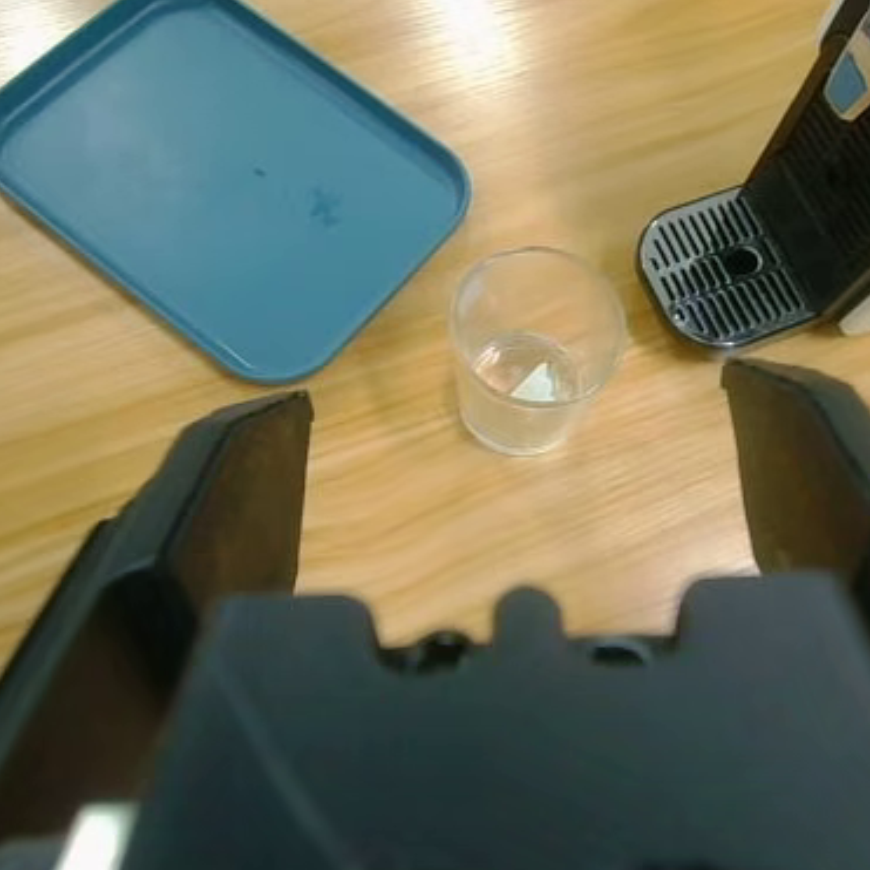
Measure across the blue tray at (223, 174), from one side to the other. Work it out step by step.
Actual size ≈ 17.3 cm
Edges: (125, 287), (308, 49)
Size in the image = √((308 − 125)² + (287 − 49)²) = 300 px
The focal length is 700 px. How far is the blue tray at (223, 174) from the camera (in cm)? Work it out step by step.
Depth = focal length × actual size ÷ size in the image = 700 × 17.3 ÷ 300 = 40.4 cm
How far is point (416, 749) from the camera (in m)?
0.048
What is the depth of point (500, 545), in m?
0.336
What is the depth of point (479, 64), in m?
0.415
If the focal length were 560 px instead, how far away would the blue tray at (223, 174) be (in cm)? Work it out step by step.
Depth = focal length × actual size ÷ size in the image = 560 × 17.3 ÷ 300 = 32.3 cm
